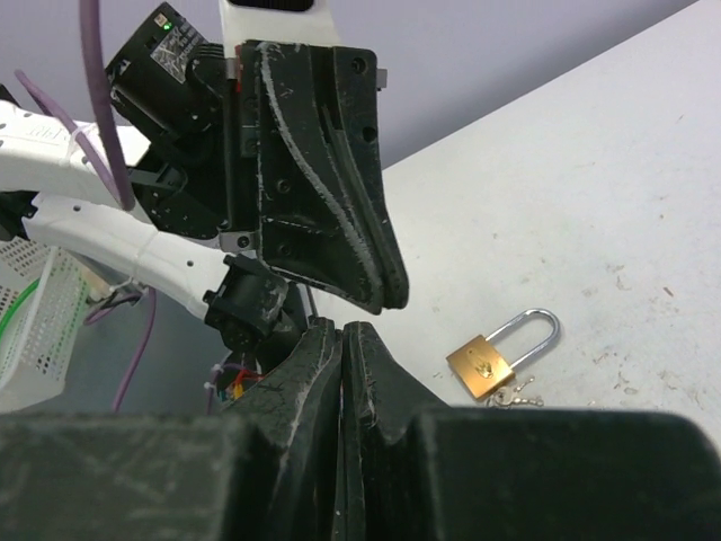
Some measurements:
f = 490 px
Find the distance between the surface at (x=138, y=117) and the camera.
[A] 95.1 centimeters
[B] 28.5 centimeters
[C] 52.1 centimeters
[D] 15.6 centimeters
B
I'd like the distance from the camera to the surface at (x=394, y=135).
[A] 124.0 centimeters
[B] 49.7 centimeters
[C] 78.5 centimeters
C
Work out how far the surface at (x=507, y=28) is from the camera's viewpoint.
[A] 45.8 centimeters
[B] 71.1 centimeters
B
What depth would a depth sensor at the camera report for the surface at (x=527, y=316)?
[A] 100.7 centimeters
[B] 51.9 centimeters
B
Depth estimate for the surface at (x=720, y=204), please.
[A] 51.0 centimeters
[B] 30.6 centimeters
A
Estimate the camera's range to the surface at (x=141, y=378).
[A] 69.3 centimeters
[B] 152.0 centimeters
A
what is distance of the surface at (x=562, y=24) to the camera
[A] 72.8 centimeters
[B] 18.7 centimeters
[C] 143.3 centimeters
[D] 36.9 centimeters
A
